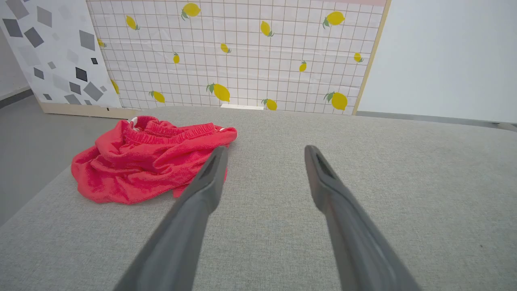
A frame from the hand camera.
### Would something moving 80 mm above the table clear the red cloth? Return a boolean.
True

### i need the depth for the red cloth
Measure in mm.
267 mm

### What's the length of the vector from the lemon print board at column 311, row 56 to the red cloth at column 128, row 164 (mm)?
837 mm

